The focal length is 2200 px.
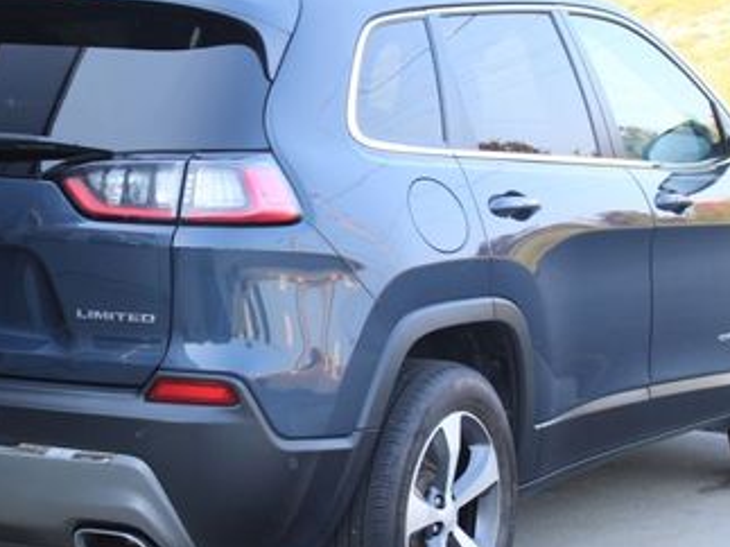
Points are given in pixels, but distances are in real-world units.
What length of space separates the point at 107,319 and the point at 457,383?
1.00 m

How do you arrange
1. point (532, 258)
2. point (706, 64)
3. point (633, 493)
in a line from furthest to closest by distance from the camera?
1. point (706, 64)
2. point (633, 493)
3. point (532, 258)

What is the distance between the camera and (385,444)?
210 inches

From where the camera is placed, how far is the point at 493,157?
5901mm

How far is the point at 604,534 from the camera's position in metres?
7.08

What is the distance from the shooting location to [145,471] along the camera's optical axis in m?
4.93

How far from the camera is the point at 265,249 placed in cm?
500

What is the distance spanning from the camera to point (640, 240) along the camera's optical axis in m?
6.51

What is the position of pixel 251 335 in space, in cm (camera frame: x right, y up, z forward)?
(-26, -14, 498)

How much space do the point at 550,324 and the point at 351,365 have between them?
3.37 feet

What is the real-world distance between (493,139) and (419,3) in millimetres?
424

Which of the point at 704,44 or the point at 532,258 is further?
the point at 704,44

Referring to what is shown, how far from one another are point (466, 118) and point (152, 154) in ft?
3.74

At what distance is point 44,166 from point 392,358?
3.09 feet

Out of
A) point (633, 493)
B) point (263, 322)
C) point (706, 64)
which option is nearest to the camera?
point (263, 322)

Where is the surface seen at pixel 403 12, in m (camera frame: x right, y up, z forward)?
(0.10, 0.68, 5.74)

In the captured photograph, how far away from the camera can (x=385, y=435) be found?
5341mm

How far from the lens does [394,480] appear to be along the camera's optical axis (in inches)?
209

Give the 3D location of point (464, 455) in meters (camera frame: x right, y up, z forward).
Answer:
(0.26, -0.47, 5.74)

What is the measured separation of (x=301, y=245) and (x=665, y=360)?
2.01m

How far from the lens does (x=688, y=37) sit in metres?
29.5

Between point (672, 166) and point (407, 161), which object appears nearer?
point (407, 161)

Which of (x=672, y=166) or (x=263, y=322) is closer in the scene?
(x=263, y=322)
